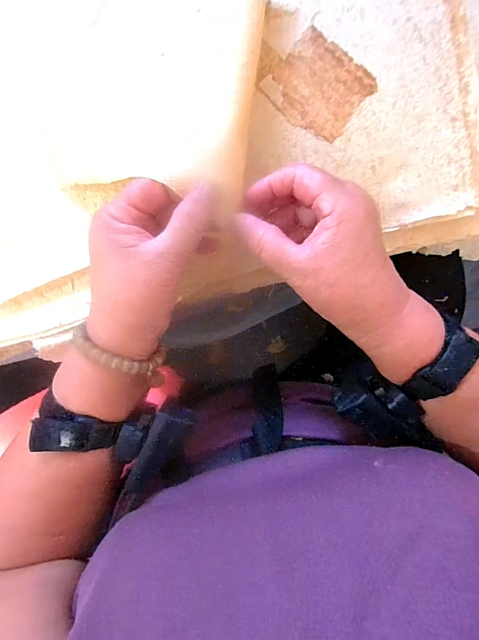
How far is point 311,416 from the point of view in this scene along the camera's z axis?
12.77 inches

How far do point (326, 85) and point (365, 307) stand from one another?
0.214 metres

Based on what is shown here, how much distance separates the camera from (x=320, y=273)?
22.1 cm

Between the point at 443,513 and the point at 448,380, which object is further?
the point at 448,380

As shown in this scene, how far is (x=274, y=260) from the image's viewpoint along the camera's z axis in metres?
0.227

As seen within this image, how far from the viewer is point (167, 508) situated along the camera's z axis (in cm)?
24.1

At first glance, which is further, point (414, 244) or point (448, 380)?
point (414, 244)

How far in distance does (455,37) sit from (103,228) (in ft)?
1.165

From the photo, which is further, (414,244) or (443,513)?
(414,244)

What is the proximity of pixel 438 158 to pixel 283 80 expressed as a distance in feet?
0.527

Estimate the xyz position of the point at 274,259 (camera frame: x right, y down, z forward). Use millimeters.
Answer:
(24, -40, 227)

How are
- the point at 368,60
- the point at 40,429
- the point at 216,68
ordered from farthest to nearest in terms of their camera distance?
the point at 368,60, the point at 216,68, the point at 40,429

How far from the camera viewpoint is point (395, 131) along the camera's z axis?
31.2 cm

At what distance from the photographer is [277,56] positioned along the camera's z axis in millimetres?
296

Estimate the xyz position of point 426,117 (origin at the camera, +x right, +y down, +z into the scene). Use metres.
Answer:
(0.172, -0.185, 0.313)

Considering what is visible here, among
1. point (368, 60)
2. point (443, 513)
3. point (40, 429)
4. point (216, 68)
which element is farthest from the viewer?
point (368, 60)

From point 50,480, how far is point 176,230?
0.188m

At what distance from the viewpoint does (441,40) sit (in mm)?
307

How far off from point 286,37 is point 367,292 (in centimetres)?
24.5

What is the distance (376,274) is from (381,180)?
151 millimetres

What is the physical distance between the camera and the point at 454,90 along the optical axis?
0.313 meters

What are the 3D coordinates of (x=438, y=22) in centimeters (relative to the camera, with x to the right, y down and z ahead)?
(17.9, -26.6, 30.6)

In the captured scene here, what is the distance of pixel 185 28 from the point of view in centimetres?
26.0
